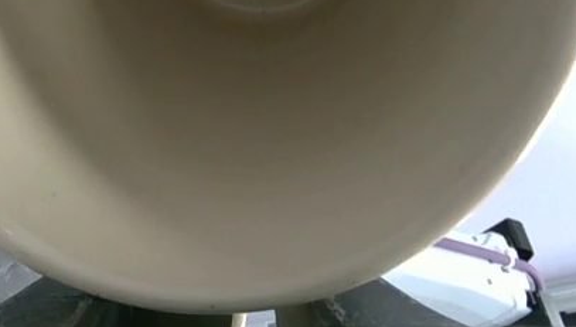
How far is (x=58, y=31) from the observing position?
10.3 cm

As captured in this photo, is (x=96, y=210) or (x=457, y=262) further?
(x=457, y=262)

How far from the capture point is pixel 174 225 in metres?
0.084

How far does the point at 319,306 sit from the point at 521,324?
42.7cm

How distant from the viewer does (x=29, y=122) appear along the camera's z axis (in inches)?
3.39

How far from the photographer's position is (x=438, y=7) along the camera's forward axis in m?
0.102

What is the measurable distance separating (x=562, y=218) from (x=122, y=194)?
859mm

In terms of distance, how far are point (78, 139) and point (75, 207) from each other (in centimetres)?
1.5

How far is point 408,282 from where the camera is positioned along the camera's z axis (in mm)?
424

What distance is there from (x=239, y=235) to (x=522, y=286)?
427 mm

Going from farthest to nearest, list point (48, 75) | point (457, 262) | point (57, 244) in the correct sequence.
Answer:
point (457, 262), point (48, 75), point (57, 244)

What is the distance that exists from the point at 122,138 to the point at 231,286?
0.117 feet

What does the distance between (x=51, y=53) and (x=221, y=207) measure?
0.133ft

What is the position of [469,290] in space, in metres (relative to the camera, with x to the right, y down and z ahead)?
(0.121, 0.086, 0.438)

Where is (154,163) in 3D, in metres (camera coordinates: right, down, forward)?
(-0.021, 0.000, 0.095)

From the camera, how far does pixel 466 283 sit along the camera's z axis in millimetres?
436

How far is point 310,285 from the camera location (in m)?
0.074

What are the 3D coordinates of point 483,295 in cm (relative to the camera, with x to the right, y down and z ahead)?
(13.2, 9.0, 44.3)

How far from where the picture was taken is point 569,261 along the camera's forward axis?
0.878 meters

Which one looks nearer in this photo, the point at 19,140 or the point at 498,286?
the point at 19,140

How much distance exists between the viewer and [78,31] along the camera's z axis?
0.352 feet

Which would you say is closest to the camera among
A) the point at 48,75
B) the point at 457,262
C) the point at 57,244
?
the point at 57,244

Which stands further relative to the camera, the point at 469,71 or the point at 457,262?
the point at 457,262
